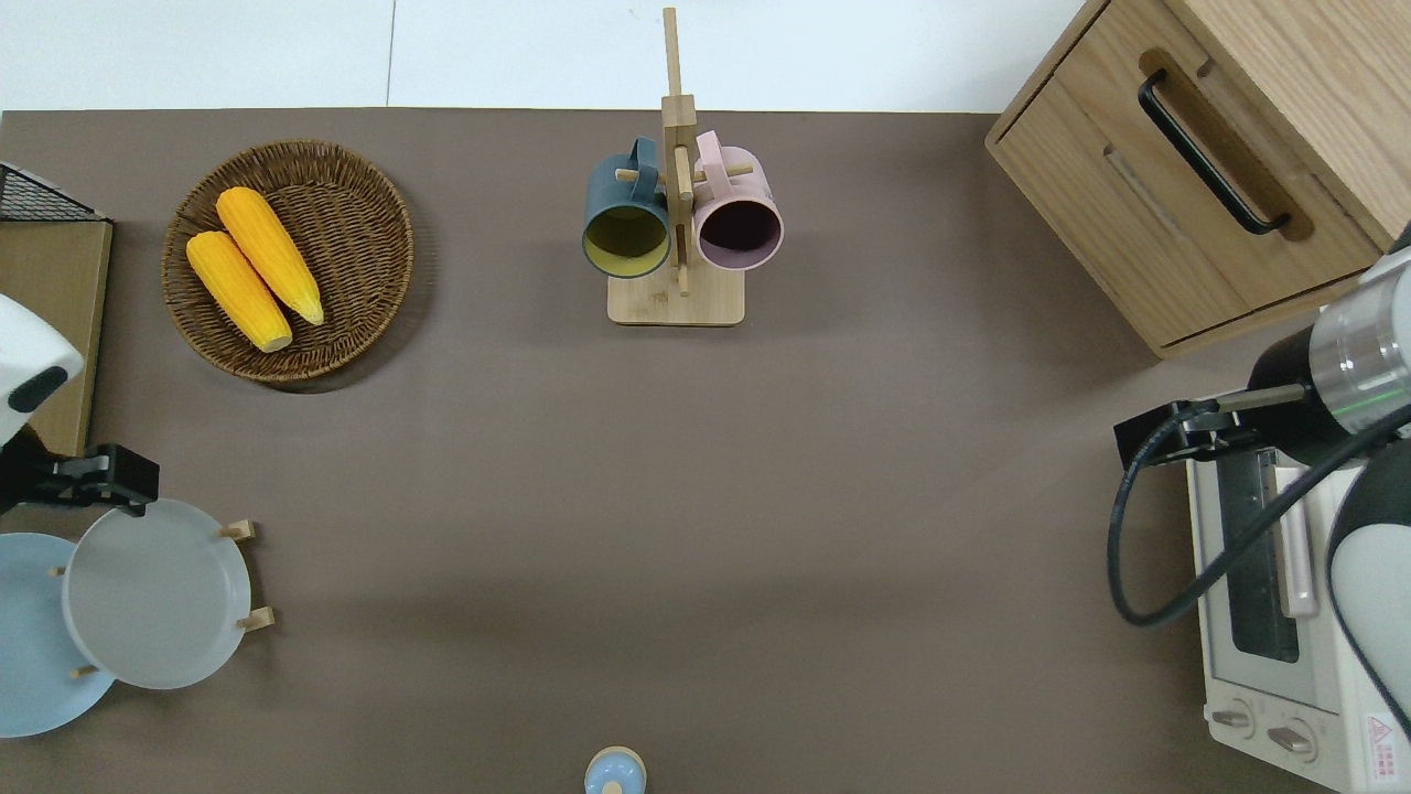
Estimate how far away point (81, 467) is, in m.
0.497
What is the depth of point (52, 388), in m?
0.438
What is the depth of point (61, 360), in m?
0.433
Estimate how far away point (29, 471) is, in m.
0.463
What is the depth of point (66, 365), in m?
0.438
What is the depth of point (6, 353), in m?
0.421
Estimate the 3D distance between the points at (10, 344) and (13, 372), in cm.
1.9
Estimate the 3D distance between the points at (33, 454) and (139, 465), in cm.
6.8
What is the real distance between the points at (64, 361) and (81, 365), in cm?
1.3
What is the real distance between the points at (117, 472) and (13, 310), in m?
0.120
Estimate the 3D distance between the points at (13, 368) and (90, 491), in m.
0.140
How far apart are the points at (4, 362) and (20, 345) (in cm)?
1.2
